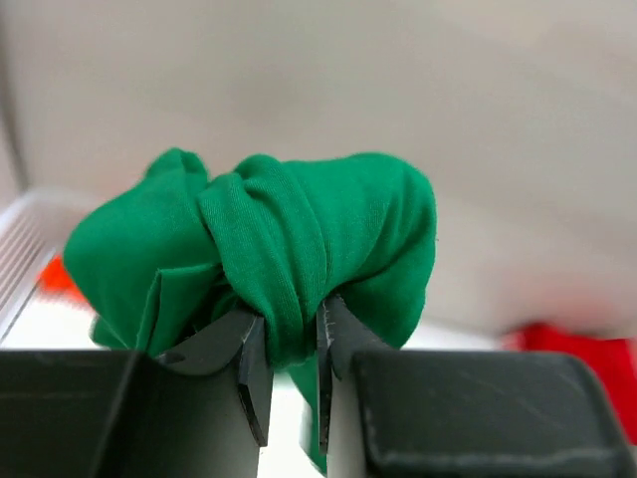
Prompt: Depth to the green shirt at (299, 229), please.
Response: Roughly 10.3 centimetres.

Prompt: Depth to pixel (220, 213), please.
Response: Roughly 10.4 centimetres.

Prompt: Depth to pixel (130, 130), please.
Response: Roughly 55.7 centimetres.

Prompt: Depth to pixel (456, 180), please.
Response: Roughly 60.0 centimetres.

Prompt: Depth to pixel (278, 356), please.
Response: Roughly 10.9 centimetres.

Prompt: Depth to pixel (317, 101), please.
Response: Roughly 51.8 centimetres.

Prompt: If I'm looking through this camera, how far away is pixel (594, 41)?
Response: Roughly 47.2 centimetres.

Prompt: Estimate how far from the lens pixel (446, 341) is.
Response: Roughly 85.8 centimetres.

